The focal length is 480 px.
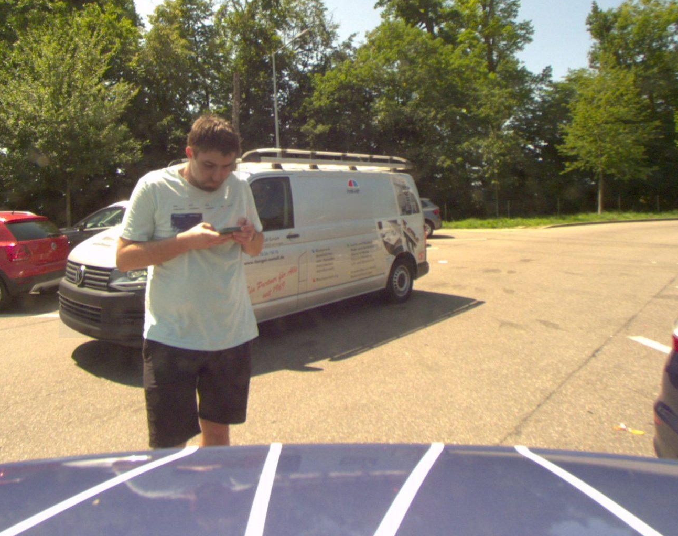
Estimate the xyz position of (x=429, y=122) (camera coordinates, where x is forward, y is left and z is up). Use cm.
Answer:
(2669, -490, 815)

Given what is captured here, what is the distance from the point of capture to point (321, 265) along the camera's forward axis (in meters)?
5.53

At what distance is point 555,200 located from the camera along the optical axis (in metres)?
36.8

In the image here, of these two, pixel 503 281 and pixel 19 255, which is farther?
pixel 503 281

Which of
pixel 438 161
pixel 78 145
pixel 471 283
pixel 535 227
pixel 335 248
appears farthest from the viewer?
pixel 438 161

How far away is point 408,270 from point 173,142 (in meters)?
17.7

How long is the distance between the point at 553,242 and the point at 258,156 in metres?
17.6

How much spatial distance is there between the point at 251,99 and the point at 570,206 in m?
26.1

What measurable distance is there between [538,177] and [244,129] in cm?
2258

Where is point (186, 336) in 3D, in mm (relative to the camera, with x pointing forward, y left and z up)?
(1783, 583, -255)

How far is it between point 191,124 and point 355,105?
31.4ft

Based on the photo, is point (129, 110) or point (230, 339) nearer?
point (230, 339)

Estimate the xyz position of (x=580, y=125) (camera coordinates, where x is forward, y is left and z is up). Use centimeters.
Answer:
(2893, -1375, 836)

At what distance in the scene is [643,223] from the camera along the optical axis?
24600mm

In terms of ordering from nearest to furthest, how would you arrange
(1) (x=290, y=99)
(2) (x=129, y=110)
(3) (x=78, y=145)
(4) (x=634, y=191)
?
(3) (x=78, y=145)
(2) (x=129, y=110)
(1) (x=290, y=99)
(4) (x=634, y=191)

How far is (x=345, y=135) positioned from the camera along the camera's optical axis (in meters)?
25.6

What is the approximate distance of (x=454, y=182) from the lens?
101 feet

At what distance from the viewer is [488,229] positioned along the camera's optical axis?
21837 millimetres

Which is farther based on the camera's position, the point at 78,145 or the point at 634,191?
the point at 634,191

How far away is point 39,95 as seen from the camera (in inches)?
547

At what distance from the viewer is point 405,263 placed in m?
7.21

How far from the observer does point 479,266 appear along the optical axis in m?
11.5

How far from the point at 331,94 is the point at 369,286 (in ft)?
72.5
